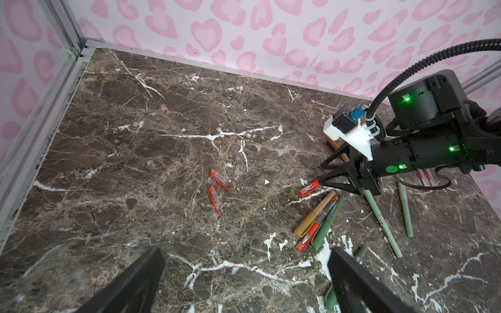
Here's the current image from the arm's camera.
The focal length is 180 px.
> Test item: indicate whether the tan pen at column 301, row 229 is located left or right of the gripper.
right
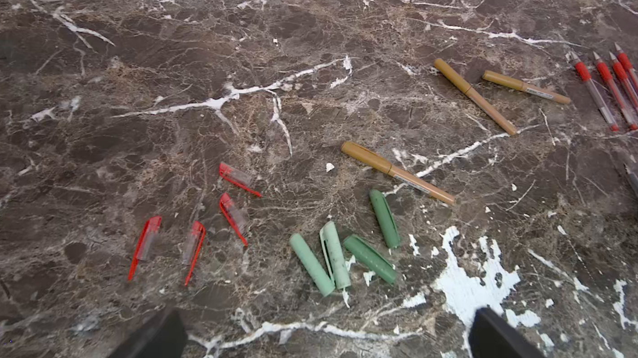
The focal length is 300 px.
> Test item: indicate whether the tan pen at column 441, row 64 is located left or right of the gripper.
right
